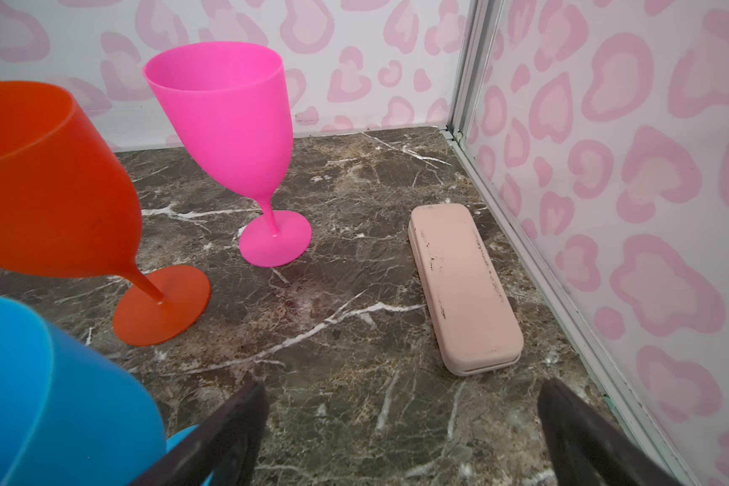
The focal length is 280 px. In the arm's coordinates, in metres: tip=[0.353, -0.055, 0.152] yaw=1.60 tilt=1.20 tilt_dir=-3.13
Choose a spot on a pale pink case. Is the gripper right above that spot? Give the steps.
Pale pink case: at (463, 282)
Where the gripper would land: (388, 455)
Offset right in the picture ≈ 0.065 m
Offset up in the picture ≈ 0.117 m
Picture right, in the arm's axes = (cos(yaw), sin(yaw)) = (cos(1.60), sin(1.60)) = (-0.029, 1.000)
Picture up, in the arm's axes = (-sin(yaw), cos(yaw)) = (-1.000, -0.029)
Move = offset right × picture right + offset up × picture up = 0.065 × (-0.029, 1.000) + 0.117 × (-1.000, -0.029) = (-0.119, 0.062) m
Target = tip + move = (0.353, -0.055) + (-0.119, 0.062) = (0.234, 0.007) m
Length of the move = √((-0.119)² + 0.062²) = 0.134 m
Lined up (within 0.02 m)? 0.134 ≥ 0.02, so no
